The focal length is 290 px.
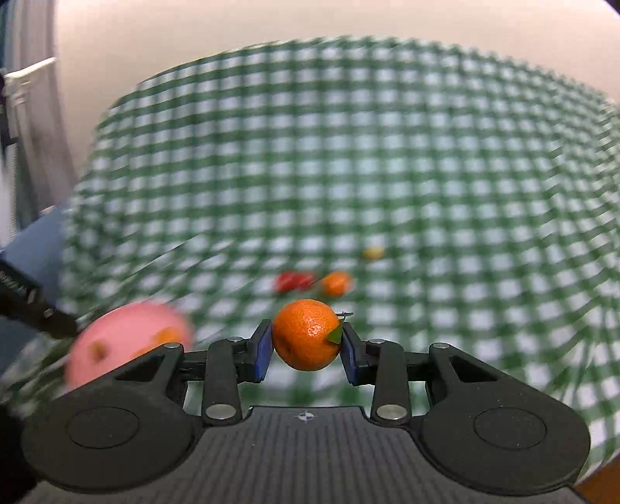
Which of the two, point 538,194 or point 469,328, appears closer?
point 469,328

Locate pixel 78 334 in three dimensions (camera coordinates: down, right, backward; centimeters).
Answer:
(12.7, -38.9, -36.8)

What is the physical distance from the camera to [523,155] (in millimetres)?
493

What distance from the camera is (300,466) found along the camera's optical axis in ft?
0.137

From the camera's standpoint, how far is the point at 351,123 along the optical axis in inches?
23.38

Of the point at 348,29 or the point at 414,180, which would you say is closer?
the point at 414,180

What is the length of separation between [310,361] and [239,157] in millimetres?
580

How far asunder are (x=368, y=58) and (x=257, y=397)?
713 millimetres

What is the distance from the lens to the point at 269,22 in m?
0.623

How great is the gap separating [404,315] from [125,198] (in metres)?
0.653

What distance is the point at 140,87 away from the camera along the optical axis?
0.601 meters

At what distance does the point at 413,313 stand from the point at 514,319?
160mm

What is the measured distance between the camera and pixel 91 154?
0.571 m

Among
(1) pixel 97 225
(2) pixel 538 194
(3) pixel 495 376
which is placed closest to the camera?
(3) pixel 495 376

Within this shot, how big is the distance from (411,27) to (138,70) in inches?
34.19

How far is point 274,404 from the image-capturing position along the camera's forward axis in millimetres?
292

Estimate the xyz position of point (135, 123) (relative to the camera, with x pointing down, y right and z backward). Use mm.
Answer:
(-360, -453, -606)

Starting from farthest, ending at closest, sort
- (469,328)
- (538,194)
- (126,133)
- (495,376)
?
1. (126,133)
2. (538,194)
3. (469,328)
4. (495,376)

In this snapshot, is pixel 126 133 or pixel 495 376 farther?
pixel 126 133

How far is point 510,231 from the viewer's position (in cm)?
44.7

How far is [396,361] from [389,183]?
542mm

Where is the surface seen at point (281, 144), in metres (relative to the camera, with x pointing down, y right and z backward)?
(-0.255, -0.057, -0.608)

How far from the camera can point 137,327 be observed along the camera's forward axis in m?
0.391
